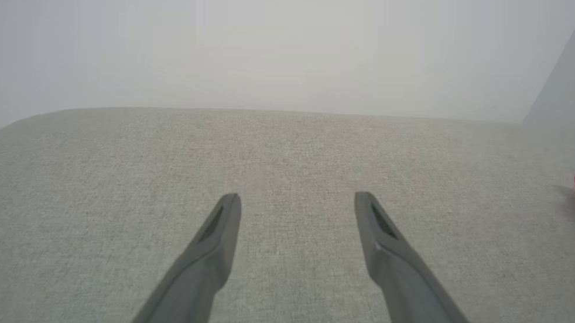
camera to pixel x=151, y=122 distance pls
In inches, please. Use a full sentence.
The distance from the camera to pixel x=151, y=122 is 14.4 inches.
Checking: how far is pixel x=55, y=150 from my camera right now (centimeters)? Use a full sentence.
In camera coordinates, pixel x=55, y=150 has a depth of 30.4 centimeters.
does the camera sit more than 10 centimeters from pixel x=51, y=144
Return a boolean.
True
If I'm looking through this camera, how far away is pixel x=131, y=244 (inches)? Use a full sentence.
The distance from the camera to pixel x=131, y=244 is 7.8 inches.
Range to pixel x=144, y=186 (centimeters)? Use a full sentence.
In camera coordinates, pixel x=144, y=186 has a depth of 25.0 centimeters.
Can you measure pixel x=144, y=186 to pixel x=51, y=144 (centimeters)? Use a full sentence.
The straight-line distance between pixel x=144, y=186 and pixel x=51, y=144 is 15.1 centimeters.
